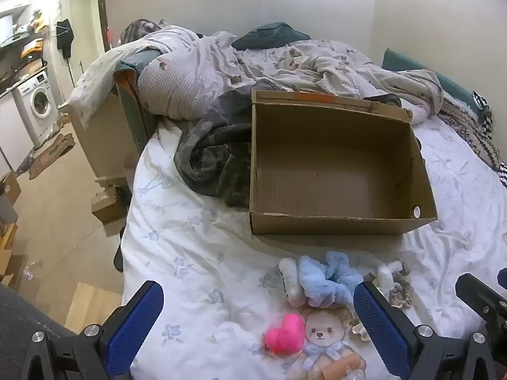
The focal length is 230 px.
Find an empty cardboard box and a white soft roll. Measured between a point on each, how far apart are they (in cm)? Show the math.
Empty cardboard box: at (335, 172), depth ≈ 39.5 cm
White soft roll: at (291, 281), depth ≈ 26.0 cm
Difference in the image plane ≈ 19.0 cm
Depth difference = 39.5 − 26.0 = 13.5 cm
Total distance = √(difference in the image plane² + depth difference²) = √(19.0² + 13.5²) = 23.3 cm
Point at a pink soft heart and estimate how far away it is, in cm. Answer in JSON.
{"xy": [285, 333], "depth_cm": 21.6}
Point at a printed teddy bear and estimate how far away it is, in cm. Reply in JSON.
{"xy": [320, 355], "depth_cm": 22.6}
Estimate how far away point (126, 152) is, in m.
0.799
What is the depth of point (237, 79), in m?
0.588
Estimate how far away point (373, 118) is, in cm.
32.3
